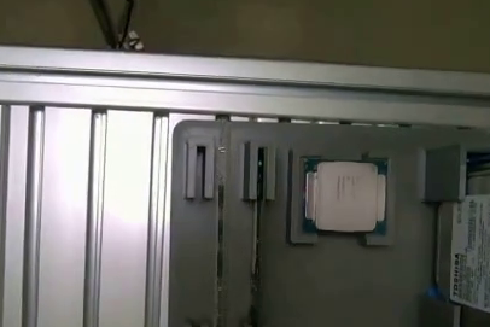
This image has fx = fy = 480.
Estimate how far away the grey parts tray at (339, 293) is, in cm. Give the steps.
Real size: about 16.7 cm
Edge pixels: (171, 265), (431, 272)
Size in the image = sqrt((431 - 171)^2 + (272 - 265)^2) = 260 px
Distance = focal length * real size / size in the image = 480 * 16.7 / 260 = 30.8 cm
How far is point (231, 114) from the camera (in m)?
0.304
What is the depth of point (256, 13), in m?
1.131
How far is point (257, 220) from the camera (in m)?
0.292
